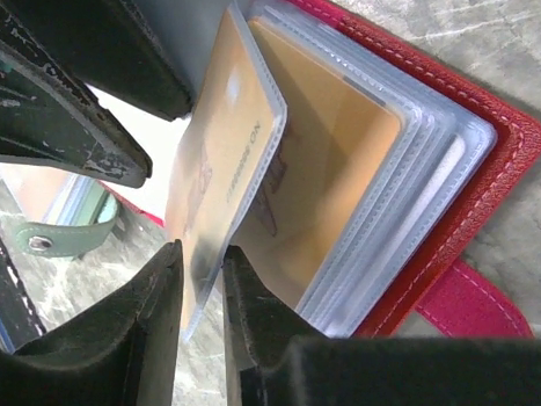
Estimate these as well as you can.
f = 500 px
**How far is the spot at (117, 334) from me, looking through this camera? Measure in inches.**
3.1 inches.

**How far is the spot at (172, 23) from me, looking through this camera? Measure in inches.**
6.4 inches.

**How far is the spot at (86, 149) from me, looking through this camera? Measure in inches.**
5.5 inches.

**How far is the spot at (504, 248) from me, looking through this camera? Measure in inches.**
5.2 inches.

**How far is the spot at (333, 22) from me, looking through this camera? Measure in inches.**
5.3 inches.

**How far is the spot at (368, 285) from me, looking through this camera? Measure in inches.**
5.2 inches.

